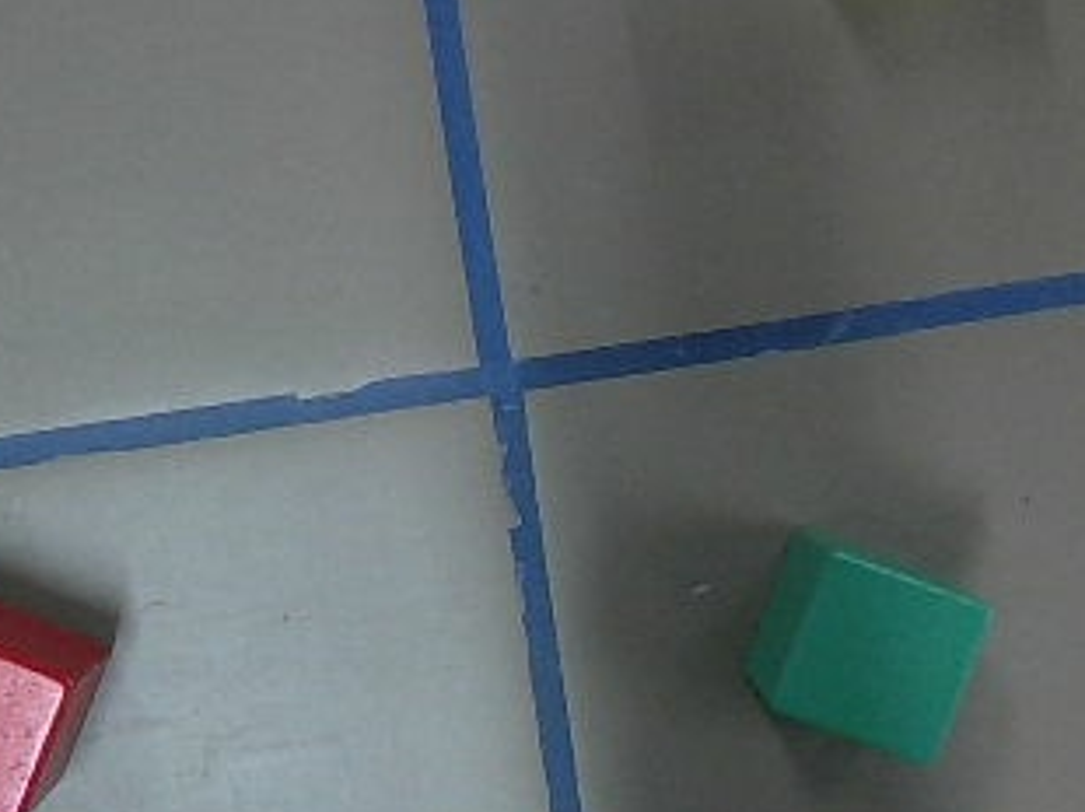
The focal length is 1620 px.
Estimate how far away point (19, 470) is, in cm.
51.1
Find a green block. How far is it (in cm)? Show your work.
Pixel: (866, 645)
Endpoints: (769, 613), (965, 688)
Span in pixels = sqrt((965 - 769)**2 + (688 - 613)**2) = 210 px
Real span ~ 5.8 cm
Distance from the camera = focal length * real span / span in pixels = 1620 * 5.8 / 210 = 44.7 cm
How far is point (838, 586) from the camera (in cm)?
45.2
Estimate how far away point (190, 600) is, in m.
0.51
